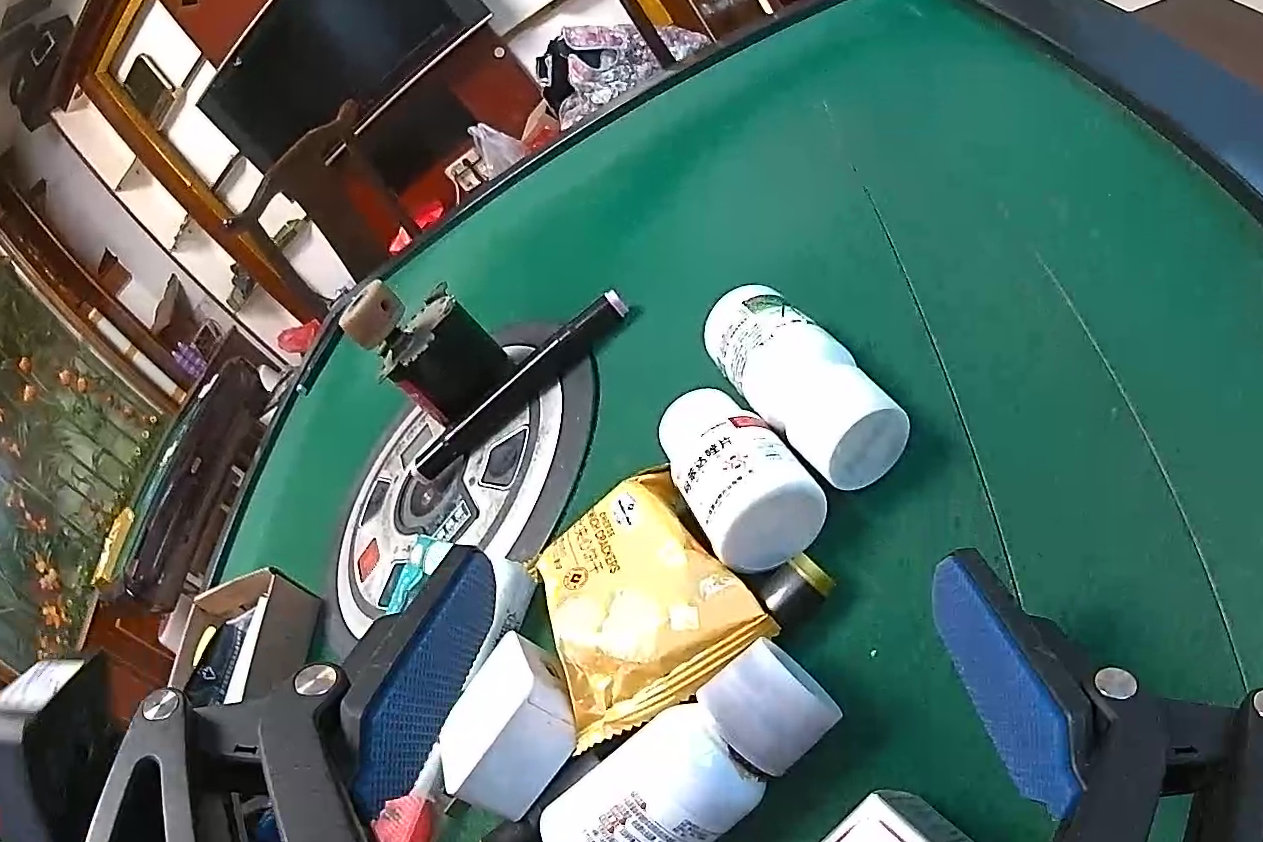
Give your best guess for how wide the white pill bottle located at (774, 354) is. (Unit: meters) 0.03
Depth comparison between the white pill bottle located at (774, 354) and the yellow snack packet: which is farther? white pill bottle
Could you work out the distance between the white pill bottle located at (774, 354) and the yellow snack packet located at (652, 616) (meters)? 0.08
